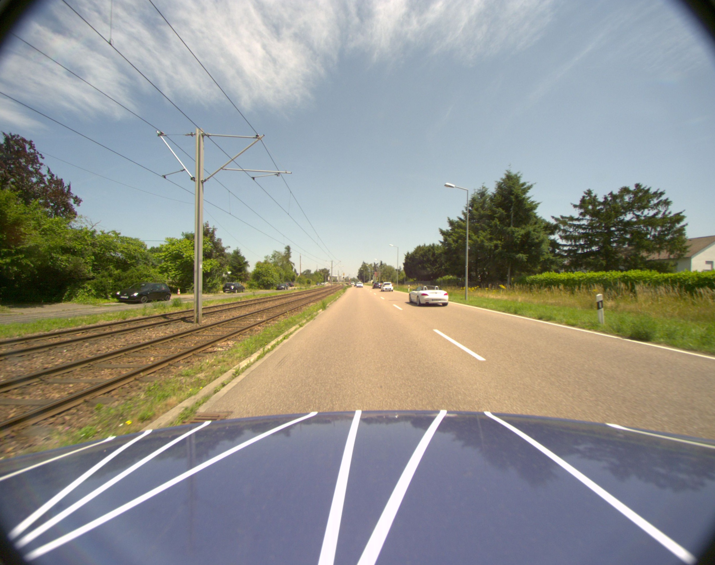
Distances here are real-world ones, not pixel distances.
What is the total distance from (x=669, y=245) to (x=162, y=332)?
47.2 metres

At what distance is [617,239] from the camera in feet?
107

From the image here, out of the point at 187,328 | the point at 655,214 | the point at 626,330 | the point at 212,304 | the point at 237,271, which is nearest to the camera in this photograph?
the point at 626,330

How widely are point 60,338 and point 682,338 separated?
16.5 meters

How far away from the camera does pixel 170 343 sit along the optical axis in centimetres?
692

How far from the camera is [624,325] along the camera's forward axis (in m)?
7.50

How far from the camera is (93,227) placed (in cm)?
1842

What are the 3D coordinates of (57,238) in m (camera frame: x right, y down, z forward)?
(-18.83, -2.92, 15.69)

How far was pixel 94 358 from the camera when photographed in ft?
18.4

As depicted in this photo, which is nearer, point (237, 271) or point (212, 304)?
point (212, 304)

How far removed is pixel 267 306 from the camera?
1694 centimetres

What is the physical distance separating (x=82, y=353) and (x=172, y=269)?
1018 inches

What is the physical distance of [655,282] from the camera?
1492 cm

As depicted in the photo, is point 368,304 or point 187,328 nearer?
point 187,328

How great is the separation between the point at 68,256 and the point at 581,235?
171 feet

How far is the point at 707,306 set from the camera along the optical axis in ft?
26.9

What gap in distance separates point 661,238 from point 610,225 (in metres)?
5.27

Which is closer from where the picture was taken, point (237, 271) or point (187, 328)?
point (187, 328)

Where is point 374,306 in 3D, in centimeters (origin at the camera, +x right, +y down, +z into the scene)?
(94, 134, 1557)

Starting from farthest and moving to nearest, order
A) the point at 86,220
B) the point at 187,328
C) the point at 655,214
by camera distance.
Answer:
1. the point at 655,214
2. the point at 86,220
3. the point at 187,328

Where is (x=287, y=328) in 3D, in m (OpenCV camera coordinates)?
(-2.54, 1.54, 8.90)

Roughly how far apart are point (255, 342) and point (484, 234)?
29.5 meters

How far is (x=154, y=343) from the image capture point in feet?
23.1
